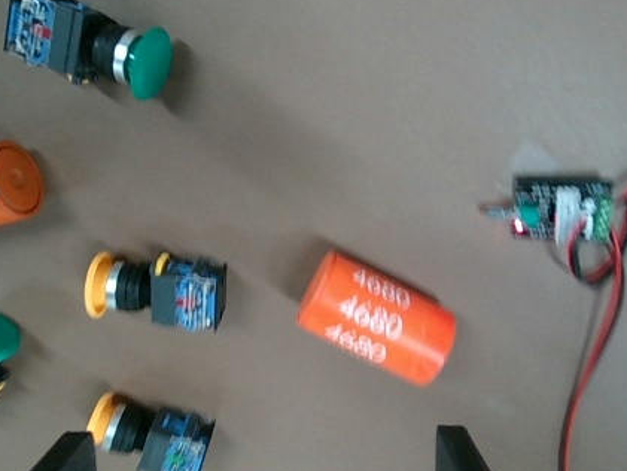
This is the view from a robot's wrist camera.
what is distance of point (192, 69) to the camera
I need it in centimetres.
It's about 31.7 cm away.

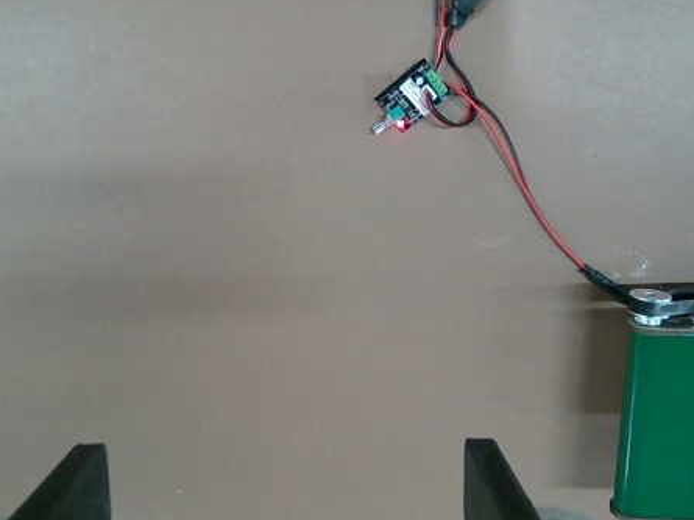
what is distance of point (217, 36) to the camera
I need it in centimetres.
It's about 46.3 cm away.

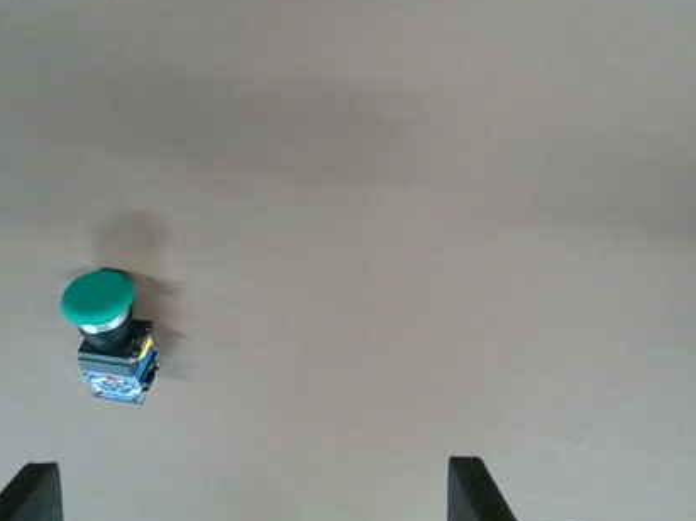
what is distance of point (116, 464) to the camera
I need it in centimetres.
It's about 48.0 cm away.

